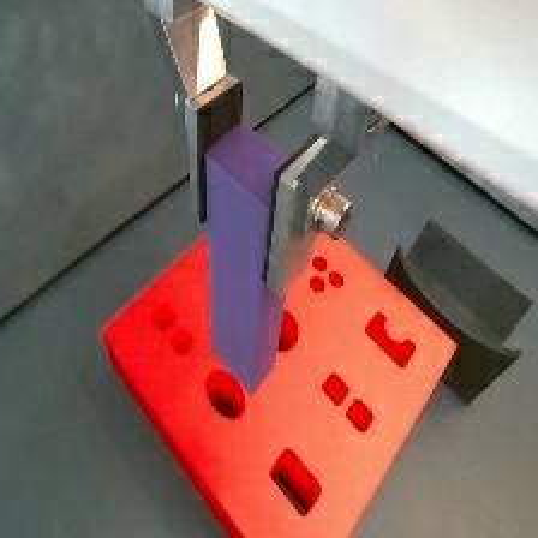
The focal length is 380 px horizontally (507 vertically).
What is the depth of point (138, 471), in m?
0.328
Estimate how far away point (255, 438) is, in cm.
29.4
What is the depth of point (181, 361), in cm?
32.0
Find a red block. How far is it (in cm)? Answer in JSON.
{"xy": [289, 469], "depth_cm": 30.6}
